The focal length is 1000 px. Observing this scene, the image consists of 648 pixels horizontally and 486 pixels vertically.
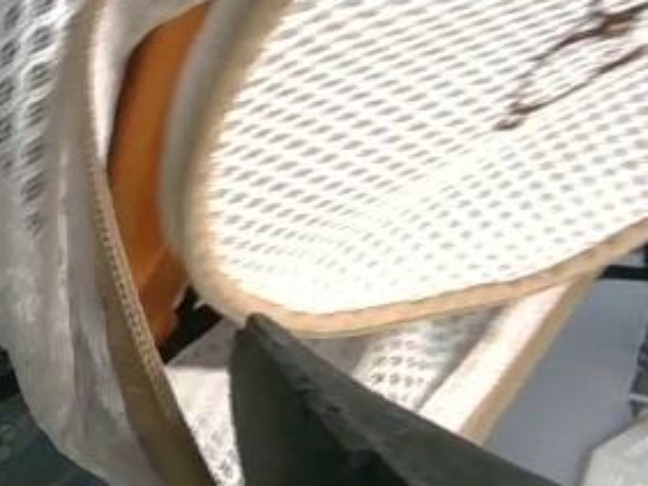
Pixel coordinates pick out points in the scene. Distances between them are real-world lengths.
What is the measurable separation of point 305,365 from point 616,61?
110mm

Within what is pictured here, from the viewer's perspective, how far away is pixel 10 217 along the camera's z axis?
145 mm

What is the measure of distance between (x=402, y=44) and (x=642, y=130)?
0.088 m

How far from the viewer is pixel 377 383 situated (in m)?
0.222

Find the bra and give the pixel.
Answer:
(146, 169)

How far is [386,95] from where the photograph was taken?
0.539 ft

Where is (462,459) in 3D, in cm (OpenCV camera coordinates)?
(1.1, 1.9, 9.5)

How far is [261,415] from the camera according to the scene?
0.123 m

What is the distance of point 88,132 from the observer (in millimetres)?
140

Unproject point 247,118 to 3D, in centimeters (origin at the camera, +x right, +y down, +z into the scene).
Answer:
(-1.1, -1.8, 14.8)

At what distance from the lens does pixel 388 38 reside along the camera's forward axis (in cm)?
15.2

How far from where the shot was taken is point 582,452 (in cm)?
78.5

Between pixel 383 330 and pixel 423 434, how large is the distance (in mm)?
120

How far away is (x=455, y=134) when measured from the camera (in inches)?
7.37
